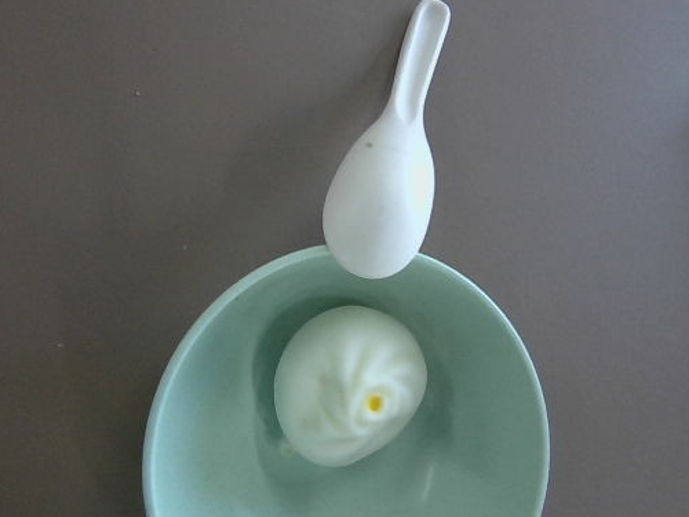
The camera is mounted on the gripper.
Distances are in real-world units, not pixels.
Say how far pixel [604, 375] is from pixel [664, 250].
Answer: 7 cm
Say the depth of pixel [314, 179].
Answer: 27 cm
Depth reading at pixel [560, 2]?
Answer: 31 cm
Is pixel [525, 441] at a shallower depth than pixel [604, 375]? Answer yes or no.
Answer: Yes
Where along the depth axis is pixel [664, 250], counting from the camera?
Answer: 31 cm
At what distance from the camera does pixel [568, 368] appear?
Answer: 29 cm
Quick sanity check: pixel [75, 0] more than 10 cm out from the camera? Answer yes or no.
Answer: Yes
